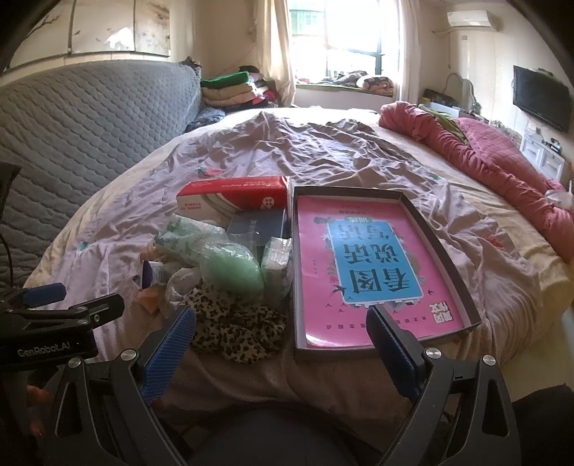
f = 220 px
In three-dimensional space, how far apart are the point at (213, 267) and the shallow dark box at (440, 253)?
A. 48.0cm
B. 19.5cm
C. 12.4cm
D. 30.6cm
D
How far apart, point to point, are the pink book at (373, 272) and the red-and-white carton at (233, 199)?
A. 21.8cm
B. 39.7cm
A
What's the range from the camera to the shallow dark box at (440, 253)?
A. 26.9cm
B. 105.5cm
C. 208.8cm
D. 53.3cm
A
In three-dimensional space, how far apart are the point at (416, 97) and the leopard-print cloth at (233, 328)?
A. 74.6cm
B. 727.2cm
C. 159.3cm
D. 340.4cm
D
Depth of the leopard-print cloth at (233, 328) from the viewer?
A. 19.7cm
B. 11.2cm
A
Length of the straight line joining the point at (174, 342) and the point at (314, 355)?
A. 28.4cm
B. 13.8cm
B
